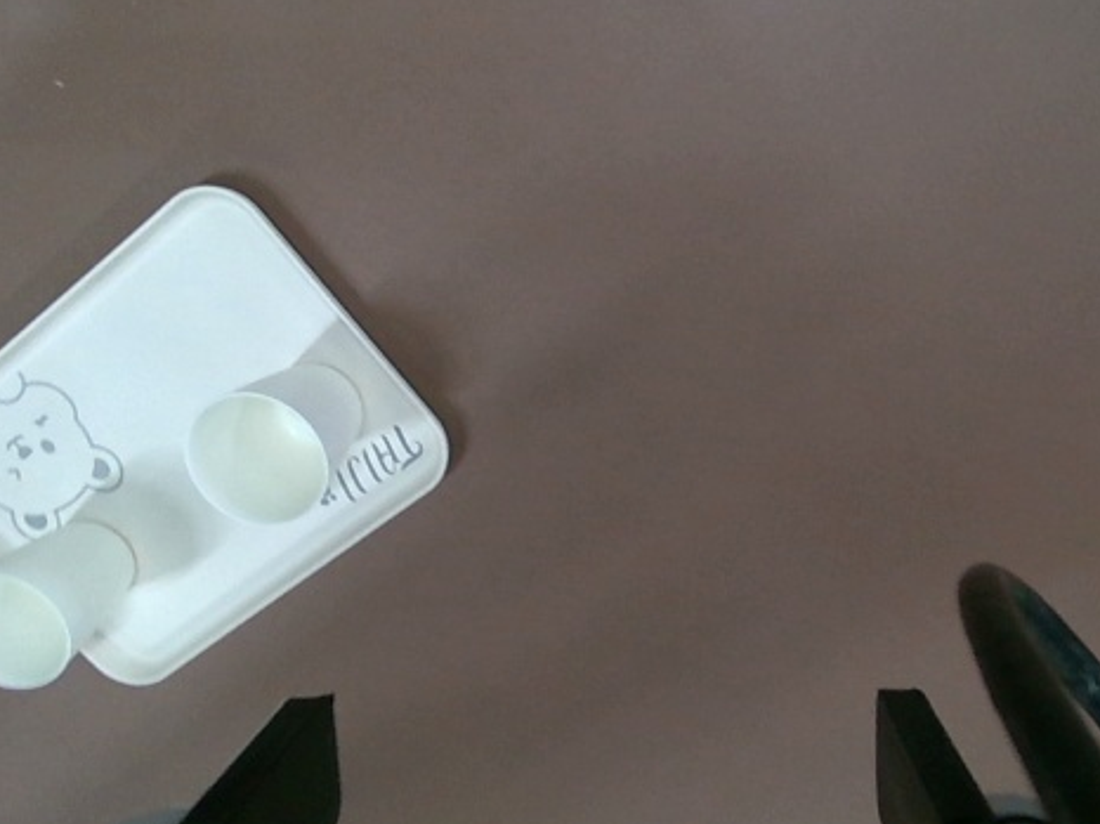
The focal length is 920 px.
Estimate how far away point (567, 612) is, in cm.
59.3
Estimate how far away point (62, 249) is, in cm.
52.8
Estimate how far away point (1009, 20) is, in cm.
46.6
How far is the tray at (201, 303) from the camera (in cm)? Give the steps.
Real size: about 22.3 cm
Edges: (47, 308), (290, 587)
Size in the image = sqrt((290 - 47)^2 + (587 - 308)^2) = 370 px
Distance = focal length * real size / size in the image = 920 * 22.3 / 370 = 55.4 cm
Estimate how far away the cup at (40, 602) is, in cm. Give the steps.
Real size: about 7.0 cm
Edges: (16, 551), (68, 660)
Size in the image = sqrt((68 - 16)^2 + (660 - 551)^2) = 121 px
Distance = focal length * real size / size in the image = 920 * 7.0 / 121 = 53.2 cm
